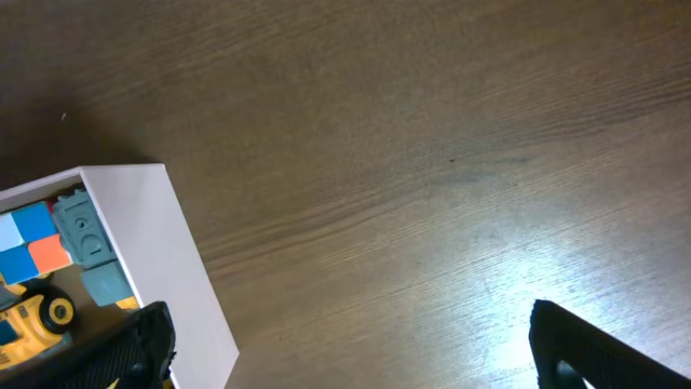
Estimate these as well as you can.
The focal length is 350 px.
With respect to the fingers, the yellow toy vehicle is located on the left.
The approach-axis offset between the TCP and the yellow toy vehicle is 13.5 cm.
